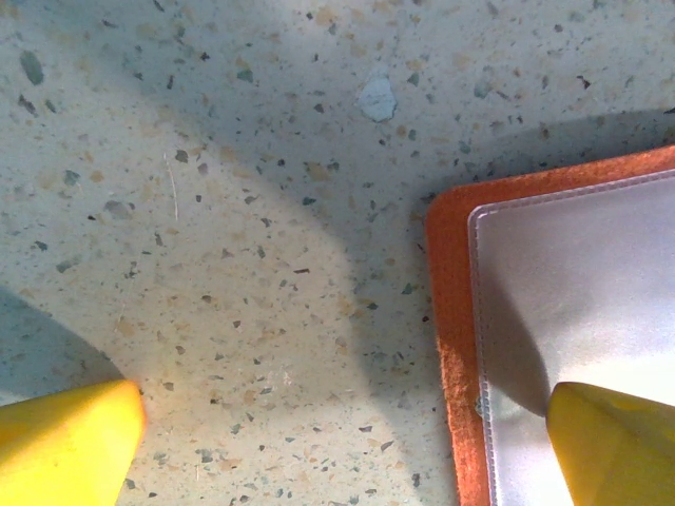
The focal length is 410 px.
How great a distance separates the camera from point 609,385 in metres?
0.10

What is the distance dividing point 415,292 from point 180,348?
0.05 meters

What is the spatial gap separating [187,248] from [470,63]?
2.69 inches

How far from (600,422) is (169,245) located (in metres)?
0.09

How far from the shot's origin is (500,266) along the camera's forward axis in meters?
0.09

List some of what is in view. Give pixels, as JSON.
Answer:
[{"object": "clear inner pocket", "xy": [571, 285]}]

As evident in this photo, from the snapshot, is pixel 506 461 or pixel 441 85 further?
pixel 506 461

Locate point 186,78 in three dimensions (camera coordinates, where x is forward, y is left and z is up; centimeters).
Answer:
(7.7, 2.8, 3.3)

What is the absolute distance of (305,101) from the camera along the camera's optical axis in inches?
3.14

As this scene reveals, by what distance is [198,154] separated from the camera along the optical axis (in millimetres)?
80

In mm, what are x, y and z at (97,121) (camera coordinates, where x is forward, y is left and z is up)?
(77, 46, 25)

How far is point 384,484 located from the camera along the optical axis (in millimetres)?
106

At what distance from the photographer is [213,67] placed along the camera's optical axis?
0.251 feet

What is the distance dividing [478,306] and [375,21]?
63 millimetres

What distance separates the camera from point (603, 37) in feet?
0.27

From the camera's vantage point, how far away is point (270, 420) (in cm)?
9.8

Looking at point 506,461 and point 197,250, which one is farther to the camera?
point 506,461

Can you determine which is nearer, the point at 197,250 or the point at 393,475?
the point at 197,250
